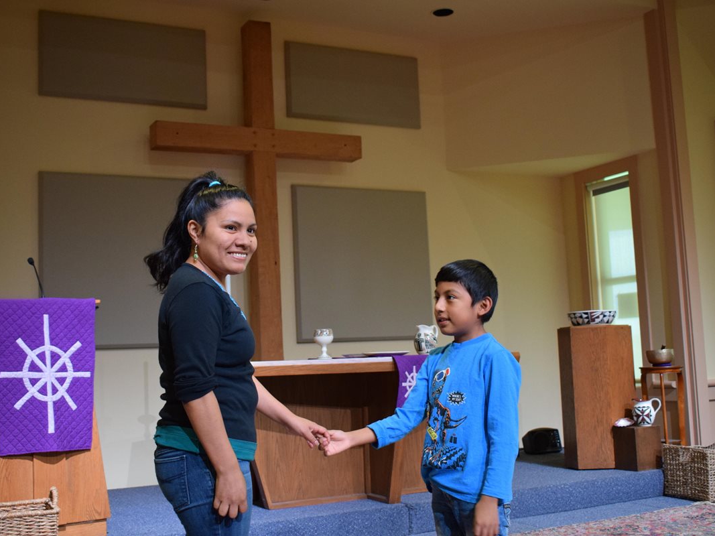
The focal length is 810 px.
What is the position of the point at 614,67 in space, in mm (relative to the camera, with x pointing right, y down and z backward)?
(1725, -1346, -5454)

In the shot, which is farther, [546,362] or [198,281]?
[546,362]

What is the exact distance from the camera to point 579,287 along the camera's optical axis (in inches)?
248

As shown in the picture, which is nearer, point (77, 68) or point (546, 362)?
point (77, 68)

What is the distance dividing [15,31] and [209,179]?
3.78m

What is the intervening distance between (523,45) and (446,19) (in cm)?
65

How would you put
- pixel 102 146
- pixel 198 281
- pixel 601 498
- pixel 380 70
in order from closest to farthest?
pixel 198 281 < pixel 601 498 < pixel 102 146 < pixel 380 70

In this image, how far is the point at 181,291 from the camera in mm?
1475

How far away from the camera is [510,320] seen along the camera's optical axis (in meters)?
6.12

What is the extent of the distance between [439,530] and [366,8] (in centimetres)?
417

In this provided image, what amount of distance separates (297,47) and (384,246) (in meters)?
1.50

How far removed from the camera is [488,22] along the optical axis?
563cm

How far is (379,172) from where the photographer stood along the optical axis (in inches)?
229

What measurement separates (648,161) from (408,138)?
5.49ft

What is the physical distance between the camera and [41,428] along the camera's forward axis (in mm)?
2912

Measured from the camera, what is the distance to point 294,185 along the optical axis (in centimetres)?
547

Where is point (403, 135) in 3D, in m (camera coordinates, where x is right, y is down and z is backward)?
(0.34, -0.97, -5.94)

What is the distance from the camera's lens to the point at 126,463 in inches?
190

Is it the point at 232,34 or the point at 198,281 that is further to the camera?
the point at 232,34

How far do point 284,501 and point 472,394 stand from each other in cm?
207

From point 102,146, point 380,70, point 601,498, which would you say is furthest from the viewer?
point 380,70

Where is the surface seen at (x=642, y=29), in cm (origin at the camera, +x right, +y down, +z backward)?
(188, -157, -536)

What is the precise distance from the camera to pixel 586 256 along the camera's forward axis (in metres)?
6.18
